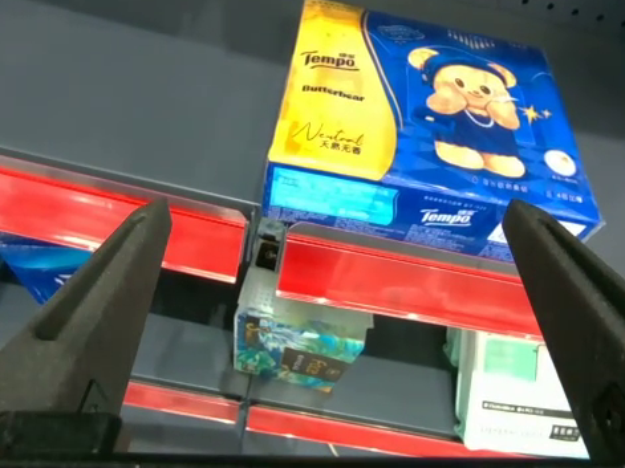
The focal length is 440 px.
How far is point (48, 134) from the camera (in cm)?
23.8
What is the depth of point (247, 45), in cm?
31.4
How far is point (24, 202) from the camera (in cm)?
23.0
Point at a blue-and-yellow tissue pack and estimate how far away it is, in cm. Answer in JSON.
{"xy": [425, 135], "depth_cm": 21.2}
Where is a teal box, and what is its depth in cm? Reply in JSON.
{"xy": [297, 337], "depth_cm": 44.8}
